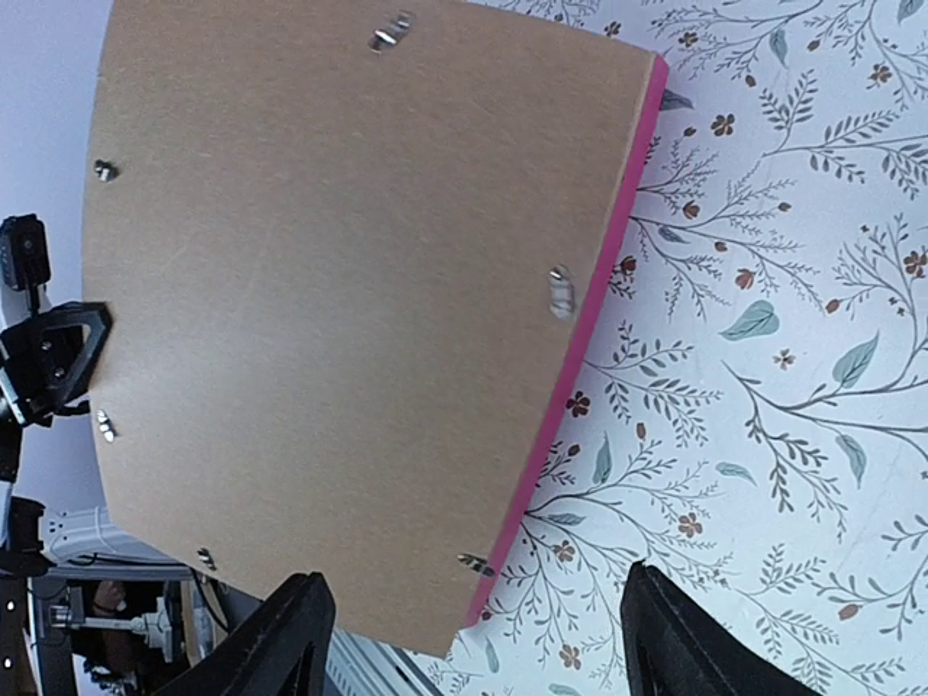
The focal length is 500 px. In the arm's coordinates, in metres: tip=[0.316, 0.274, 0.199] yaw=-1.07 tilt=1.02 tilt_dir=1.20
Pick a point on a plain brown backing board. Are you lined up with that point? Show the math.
Plain brown backing board: pixel (334, 224)
Where the gripper would land if lowered vertically: (742, 508)
Gap right in the picture: about -0.110 m
Gap up in the picture: about 0.141 m
Picture right, in the arm's axes = (cos(yaw), sin(yaw)) = (cos(-1.07), sin(-1.07)) = (0.480, -0.877)
Picture up, in the arm's axes = (-sin(yaw), cos(yaw)) = (0.877, 0.480)
Move = gap right * picture right + gap up * picture up = -0.110 * (0.480, -0.877) + 0.141 * (0.877, 0.480) = (0.071, 0.164) m
Goal = tip + move = (0.316, 0.274) + (0.071, 0.164) = (0.387, 0.438) m
Distance to move = sqrt(0.071^2 + 0.164^2) = 0.179 m
Lined up (within 0.02 m)? 0.179 >= 0.02, so no
